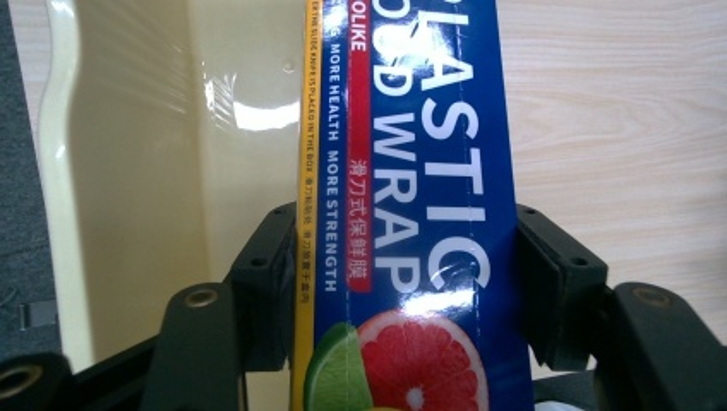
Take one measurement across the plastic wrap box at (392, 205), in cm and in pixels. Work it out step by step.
True size ≈ 4.6 cm
Edges: (318, 205), (515, 205)
Apparent size = 515 - 318 = 197 px
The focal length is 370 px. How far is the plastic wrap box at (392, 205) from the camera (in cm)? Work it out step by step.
Distance = focal length * true size / apparent size = 370 * 4.6 / 197 = 8.6 cm
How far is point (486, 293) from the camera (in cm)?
8.2
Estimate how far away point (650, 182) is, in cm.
35.8
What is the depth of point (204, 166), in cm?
27.6
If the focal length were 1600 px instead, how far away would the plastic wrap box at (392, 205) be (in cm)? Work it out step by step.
Distance = focal length * true size / apparent size = 1600 * 4.6 / 197 = 37.4 cm
